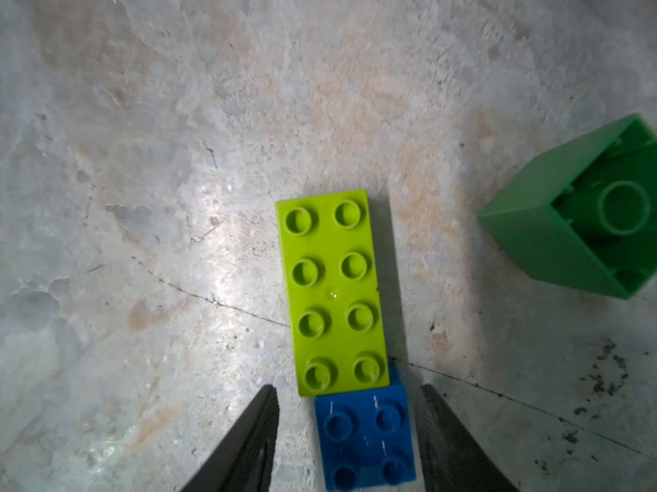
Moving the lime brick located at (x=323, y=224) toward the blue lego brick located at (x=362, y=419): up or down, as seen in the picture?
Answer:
down
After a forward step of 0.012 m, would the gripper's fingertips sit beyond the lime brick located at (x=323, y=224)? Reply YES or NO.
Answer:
NO
